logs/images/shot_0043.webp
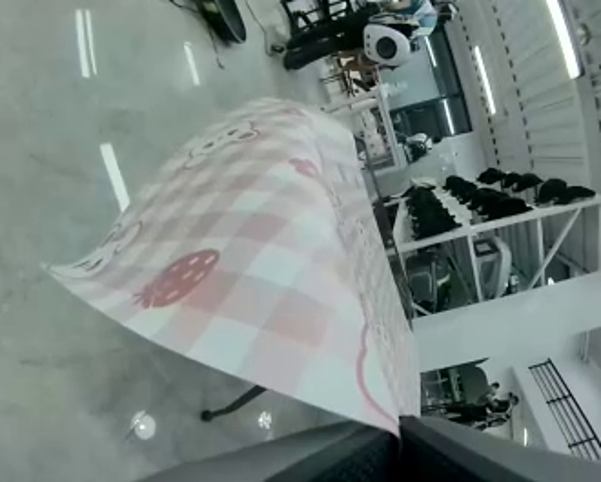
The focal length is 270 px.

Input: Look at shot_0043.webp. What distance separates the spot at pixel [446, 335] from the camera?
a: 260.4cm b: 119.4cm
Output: b
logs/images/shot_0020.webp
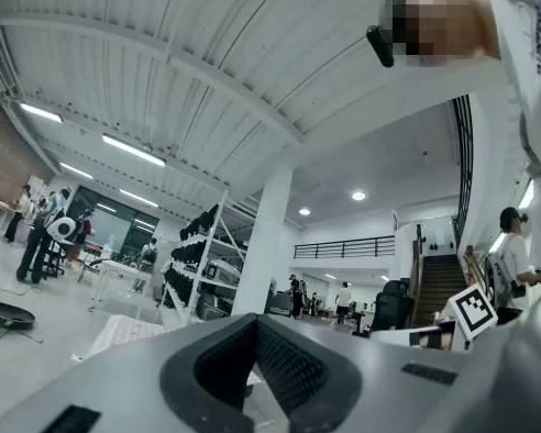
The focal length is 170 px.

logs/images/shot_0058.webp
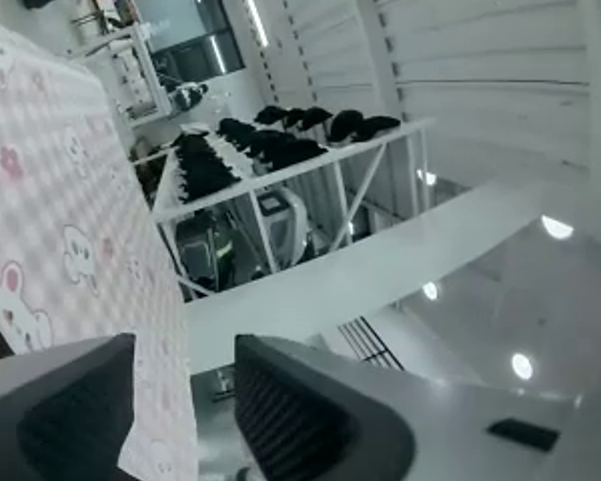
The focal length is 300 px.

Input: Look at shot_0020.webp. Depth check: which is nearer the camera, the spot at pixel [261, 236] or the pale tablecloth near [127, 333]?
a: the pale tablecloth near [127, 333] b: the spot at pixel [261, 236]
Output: a
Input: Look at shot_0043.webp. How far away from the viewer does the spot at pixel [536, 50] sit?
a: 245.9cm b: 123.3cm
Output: a
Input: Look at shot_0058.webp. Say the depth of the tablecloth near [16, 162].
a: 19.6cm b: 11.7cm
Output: a
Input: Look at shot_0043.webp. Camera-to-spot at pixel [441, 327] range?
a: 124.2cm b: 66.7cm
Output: a
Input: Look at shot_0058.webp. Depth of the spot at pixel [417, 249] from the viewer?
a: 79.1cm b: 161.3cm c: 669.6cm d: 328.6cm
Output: b
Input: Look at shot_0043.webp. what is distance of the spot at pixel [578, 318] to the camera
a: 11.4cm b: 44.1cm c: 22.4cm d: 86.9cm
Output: d
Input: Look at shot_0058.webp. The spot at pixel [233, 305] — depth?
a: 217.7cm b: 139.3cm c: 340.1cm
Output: b
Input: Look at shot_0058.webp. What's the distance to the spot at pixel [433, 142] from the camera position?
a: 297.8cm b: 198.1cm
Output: a
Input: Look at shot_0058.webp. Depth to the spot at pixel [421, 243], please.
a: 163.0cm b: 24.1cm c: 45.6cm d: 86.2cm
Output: a
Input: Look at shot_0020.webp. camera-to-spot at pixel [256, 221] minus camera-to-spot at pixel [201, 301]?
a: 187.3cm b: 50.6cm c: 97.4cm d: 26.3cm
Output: b
